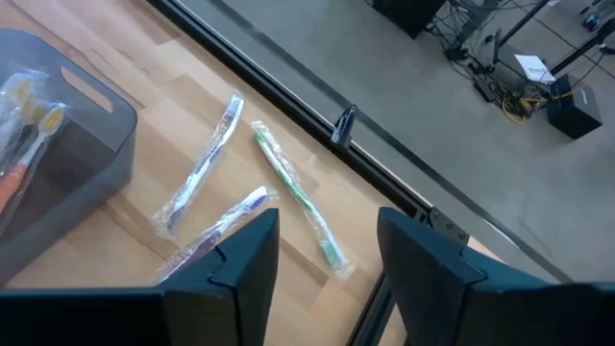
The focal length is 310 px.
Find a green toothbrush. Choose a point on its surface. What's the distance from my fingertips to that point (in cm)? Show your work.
Where the fingertips would meet: at (336, 223), depth ≈ 10.9 cm
Green toothbrush: at (332, 250), depth ≈ 33.7 cm
Forward = object depth - fingertip depth = 33.7 - 10.9 = 22.8 cm
Right of the fingertips ≈ 1.8 cm
Down from the fingertips ≈ 6.7 cm
Straight-line distance = √(forward² + right² + down²) = √(22.8² + 1.8² + 6.7²) = 23.8 cm
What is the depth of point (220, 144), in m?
0.36
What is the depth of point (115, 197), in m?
0.29
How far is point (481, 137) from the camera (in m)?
2.14
